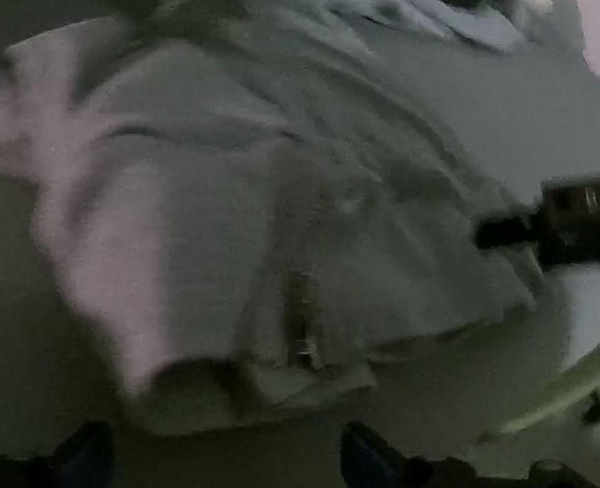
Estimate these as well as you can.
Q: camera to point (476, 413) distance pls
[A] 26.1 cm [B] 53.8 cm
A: [A] 26.1 cm
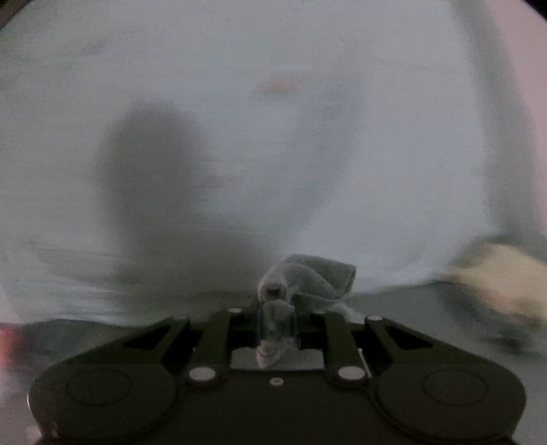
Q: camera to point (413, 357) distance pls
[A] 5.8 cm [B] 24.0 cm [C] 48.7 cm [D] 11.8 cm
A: [A] 5.8 cm
